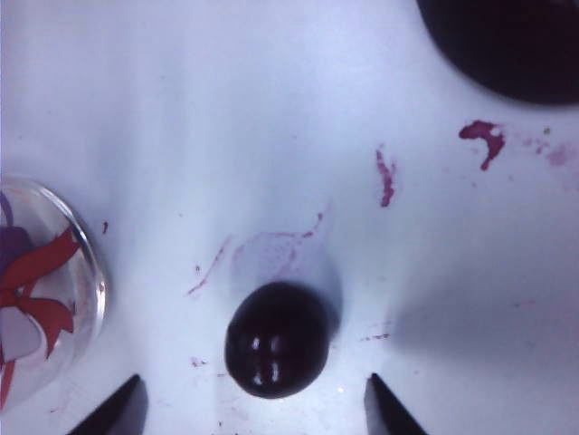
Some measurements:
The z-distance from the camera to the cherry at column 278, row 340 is 10 centimetres.
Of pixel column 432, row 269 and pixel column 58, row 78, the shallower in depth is pixel column 432, row 269.
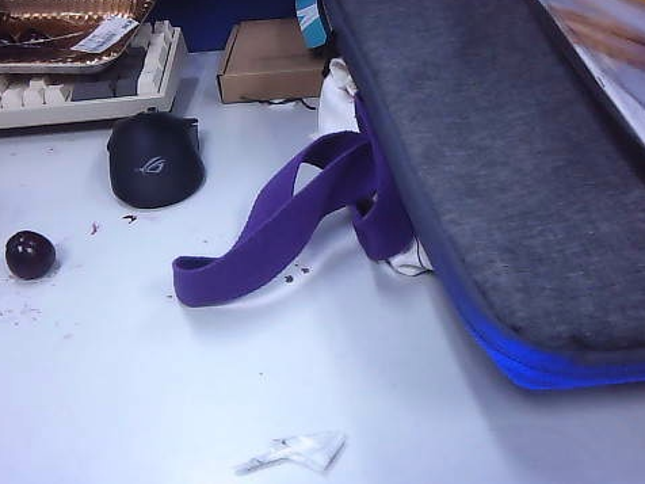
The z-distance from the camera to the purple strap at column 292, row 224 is 33 centimetres.
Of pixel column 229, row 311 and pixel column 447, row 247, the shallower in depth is pixel column 447, row 247.
